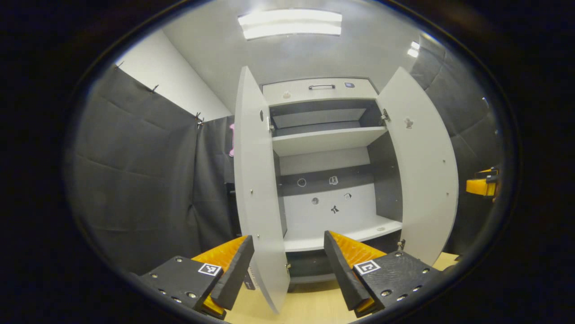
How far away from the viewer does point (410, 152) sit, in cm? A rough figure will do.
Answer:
10 cm
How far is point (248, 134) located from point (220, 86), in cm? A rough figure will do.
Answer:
66 cm
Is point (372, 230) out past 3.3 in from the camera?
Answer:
yep
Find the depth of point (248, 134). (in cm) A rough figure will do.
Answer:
9 cm
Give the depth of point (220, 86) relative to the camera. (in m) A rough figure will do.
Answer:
0.54 m
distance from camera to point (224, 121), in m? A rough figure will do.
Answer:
0.31 m
